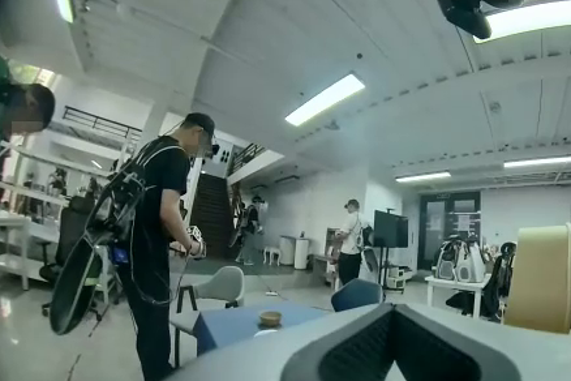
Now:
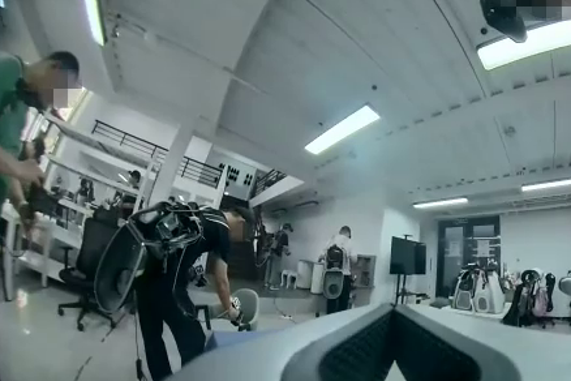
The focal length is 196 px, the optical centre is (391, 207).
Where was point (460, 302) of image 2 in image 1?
[443, 271]
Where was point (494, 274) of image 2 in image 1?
[475, 245]
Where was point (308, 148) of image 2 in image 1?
[288, 119]
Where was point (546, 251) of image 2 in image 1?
[525, 226]
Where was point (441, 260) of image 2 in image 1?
[422, 233]
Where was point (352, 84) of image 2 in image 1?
[336, 52]
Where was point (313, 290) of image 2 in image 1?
[296, 266]
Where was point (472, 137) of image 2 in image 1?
[457, 112]
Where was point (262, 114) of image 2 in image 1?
[240, 84]
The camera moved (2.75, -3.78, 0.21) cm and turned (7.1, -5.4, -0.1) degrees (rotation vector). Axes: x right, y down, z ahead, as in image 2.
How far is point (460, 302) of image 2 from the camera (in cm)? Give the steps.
In image 1: (443, 271)
Lens distortion: too large to triangulate
Estimated depth ≈ 172.5 cm
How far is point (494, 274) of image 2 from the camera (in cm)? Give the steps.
In image 1: (475, 245)
Lens distortion: too large to triangulate
Estimated depth ≈ 169.2 cm
